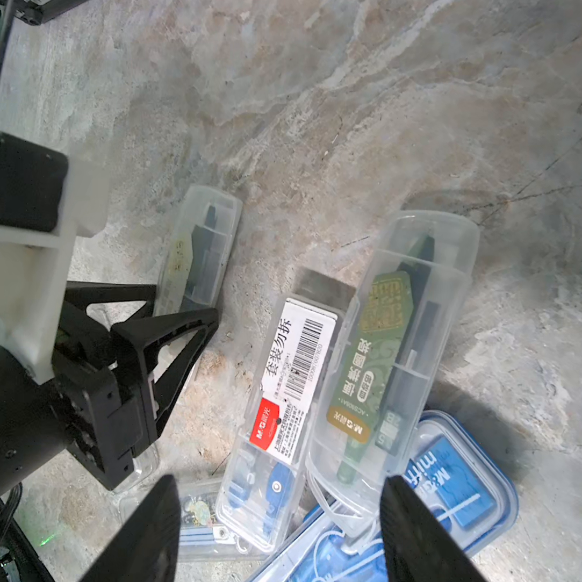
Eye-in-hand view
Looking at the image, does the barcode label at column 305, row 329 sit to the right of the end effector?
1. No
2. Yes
2. Yes
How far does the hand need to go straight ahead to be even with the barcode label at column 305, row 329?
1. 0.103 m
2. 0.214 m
1. 0.103 m
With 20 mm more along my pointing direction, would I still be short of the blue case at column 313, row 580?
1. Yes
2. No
1. Yes
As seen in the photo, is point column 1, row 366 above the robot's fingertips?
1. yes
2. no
1. yes
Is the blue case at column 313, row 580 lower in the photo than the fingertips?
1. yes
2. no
1. yes
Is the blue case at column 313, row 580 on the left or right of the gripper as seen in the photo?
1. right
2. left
1. right
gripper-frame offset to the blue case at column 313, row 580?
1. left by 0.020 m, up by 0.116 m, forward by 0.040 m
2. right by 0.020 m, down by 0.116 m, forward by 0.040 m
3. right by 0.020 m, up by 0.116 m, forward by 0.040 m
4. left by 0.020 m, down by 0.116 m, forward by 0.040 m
2. right by 0.020 m, down by 0.116 m, forward by 0.040 m
